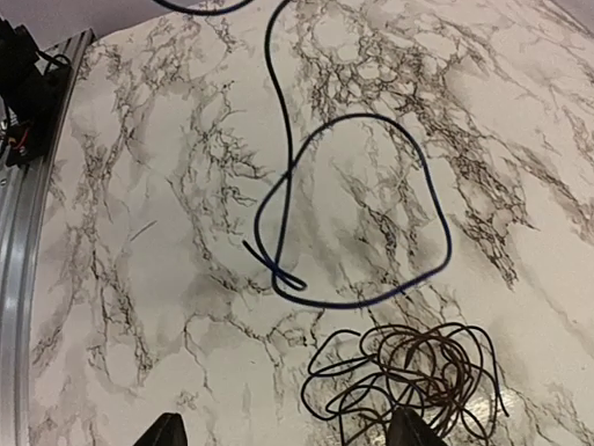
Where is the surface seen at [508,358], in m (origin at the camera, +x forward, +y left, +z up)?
(0.226, -0.139, -0.087)

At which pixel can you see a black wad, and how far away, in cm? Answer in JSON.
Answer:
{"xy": [410, 390], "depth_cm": 22.7}

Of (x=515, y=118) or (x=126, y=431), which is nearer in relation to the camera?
(x=126, y=431)

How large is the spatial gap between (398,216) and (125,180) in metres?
0.252

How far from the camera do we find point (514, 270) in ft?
0.845

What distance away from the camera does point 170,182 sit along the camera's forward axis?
0.348 metres

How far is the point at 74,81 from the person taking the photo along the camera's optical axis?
1.621ft

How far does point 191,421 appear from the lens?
23.5 centimetres

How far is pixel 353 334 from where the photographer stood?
0.252m

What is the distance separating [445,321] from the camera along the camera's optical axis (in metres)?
0.247

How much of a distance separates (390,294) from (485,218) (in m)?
0.098

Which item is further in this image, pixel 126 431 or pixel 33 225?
pixel 33 225

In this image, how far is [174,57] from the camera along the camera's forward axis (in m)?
0.469

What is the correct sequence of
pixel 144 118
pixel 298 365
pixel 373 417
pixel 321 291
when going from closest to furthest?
pixel 373 417, pixel 298 365, pixel 321 291, pixel 144 118

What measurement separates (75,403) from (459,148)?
37.2cm

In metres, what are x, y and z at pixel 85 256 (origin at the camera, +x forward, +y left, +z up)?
(0.318, 0.187, -0.029)

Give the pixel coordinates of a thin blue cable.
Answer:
[290,174]

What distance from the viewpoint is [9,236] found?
0.351 m

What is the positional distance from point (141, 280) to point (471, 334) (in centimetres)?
24.6
